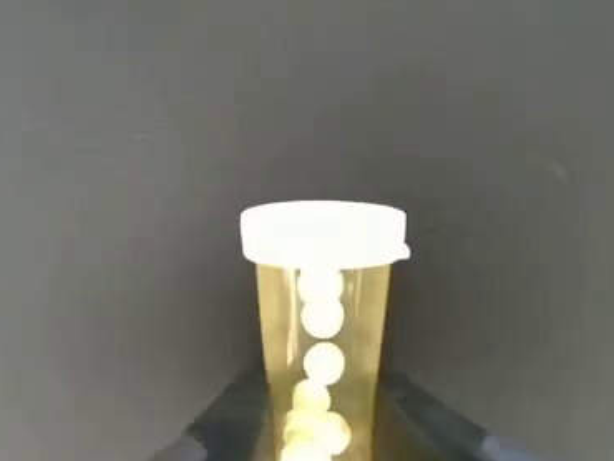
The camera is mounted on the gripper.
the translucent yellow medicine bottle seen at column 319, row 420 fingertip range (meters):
0.021
